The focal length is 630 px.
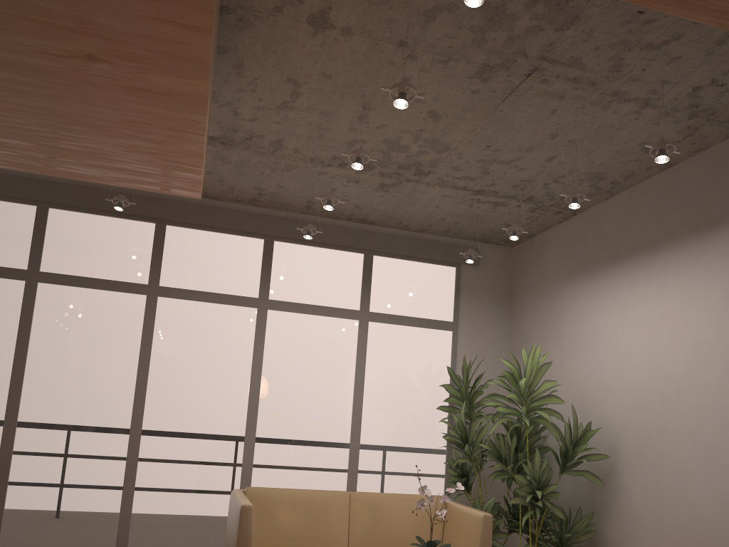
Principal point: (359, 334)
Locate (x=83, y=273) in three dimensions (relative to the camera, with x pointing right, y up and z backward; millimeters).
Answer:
(-2496, 548, -5678)

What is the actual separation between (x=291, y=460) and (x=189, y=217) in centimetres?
250

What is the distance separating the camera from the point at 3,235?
554 cm

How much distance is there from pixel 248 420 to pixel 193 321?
1.06 metres

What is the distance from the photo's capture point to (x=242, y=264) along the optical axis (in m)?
6.07

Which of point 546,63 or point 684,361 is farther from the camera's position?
point 684,361

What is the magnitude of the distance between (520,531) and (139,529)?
3293 mm

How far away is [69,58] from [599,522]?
4.72 metres

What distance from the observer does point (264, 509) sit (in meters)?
4.65

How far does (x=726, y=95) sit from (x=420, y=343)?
352 centimetres

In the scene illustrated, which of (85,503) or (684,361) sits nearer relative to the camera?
(684,361)

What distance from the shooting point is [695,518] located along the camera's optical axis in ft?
13.4

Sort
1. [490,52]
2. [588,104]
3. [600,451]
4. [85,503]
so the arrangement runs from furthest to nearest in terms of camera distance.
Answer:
1. [85,503]
2. [600,451]
3. [588,104]
4. [490,52]

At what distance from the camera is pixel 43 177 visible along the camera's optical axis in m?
5.69

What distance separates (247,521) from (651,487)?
2.84m

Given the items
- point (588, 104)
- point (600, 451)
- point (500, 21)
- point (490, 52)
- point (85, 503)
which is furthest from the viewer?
point (85, 503)

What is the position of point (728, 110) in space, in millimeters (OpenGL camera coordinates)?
(2234, 1359, -3805)

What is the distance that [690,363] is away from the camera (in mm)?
4254

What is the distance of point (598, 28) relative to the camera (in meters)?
3.15

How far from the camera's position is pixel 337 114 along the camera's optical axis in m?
4.21

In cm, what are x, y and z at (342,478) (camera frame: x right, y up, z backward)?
(-17, -139, -608)

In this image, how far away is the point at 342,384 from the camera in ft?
20.3

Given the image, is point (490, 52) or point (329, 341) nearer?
point (490, 52)
